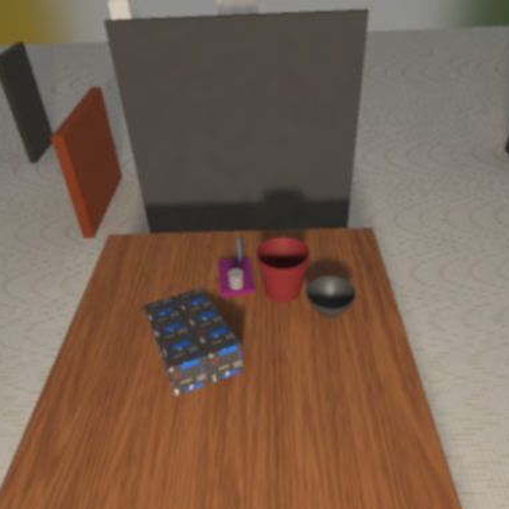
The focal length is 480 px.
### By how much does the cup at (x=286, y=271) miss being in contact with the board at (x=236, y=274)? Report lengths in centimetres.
roughly 1.8 centimetres

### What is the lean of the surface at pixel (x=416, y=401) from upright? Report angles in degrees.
roughly 90°

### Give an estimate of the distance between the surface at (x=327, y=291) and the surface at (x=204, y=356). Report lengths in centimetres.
roughly 26.6 centimetres

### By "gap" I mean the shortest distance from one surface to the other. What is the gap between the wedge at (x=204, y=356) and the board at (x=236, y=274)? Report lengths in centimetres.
roughly 2.6 centimetres

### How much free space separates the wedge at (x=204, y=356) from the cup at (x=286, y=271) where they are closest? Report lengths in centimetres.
roughly 9.6 centimetres

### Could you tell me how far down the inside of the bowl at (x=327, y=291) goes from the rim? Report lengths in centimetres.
roughly 3.6 centimetres

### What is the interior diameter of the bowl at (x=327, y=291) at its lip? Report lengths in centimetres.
roughly 7.9 centimetres

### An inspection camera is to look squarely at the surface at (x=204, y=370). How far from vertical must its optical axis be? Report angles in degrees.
roughly 90°

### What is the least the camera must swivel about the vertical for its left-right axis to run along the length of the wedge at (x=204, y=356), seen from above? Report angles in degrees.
roughly 67°

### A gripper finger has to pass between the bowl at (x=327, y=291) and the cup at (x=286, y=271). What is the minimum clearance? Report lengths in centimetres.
roughly 1.4 centimetres

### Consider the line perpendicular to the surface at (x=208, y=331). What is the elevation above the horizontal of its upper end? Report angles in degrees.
roughly 74°

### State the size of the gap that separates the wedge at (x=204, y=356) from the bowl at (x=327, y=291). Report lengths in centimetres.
roughly 14.1 centimetres

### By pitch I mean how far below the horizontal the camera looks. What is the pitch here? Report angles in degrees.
roughly 38°

